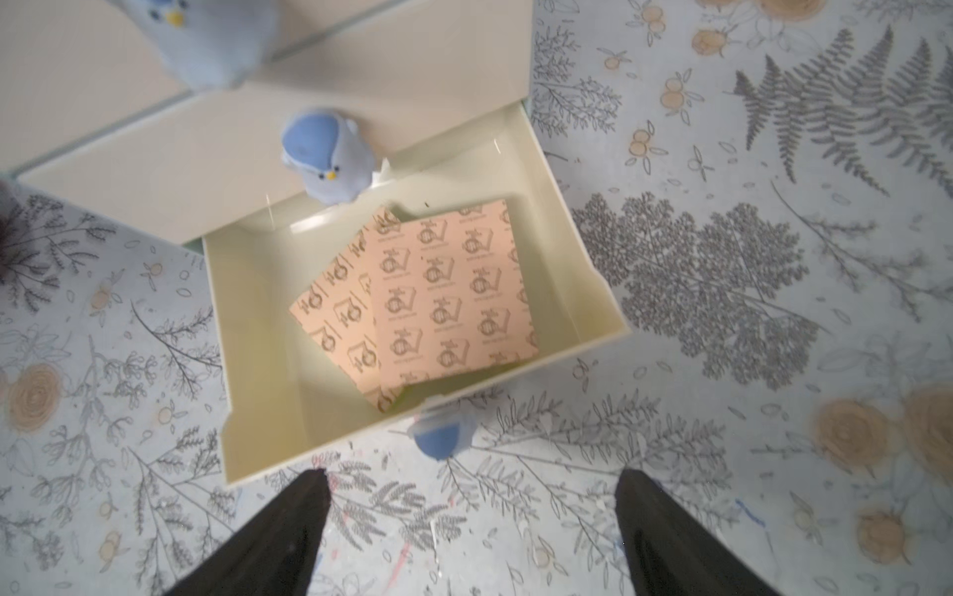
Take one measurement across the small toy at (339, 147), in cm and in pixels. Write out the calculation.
True size ~ 2.4 cm
Opposite edges: (302, 175), (359, 133)
Size in the image = sqrt((359 - 302)**2 + (175 - 133)**2) = 71 px
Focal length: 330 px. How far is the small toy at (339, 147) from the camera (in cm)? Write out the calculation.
Depth = focal length * true size / size in the image = 330 * 2.4 / 71 = 11.2 cm
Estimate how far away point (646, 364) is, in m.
0.17
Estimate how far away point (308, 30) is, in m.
0.09
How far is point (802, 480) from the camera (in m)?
0.15
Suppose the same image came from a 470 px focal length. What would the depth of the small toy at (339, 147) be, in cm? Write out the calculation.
Depth = focal length * true size / size in the image = 470 * 2.4 / 71 = 15.9 cm
